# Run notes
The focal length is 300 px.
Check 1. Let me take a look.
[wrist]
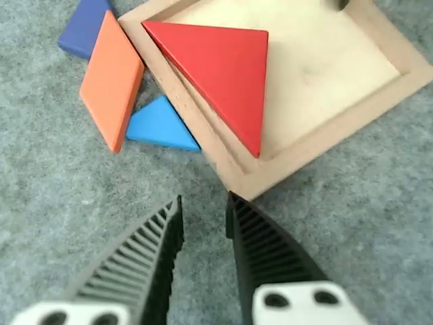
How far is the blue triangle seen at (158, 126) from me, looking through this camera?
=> 14.9 cm
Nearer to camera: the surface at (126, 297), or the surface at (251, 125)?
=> the surface at (126, 297)
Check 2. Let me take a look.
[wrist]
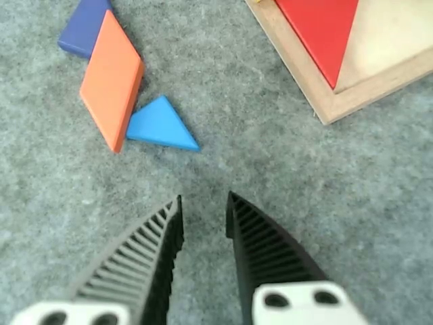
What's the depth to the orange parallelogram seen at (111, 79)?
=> 14.7 cm
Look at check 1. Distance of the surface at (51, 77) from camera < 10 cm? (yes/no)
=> no
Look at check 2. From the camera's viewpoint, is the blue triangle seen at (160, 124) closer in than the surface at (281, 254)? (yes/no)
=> no
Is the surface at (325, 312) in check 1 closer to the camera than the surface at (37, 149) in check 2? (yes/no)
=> yes
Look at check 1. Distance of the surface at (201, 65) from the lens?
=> 15.3 cm
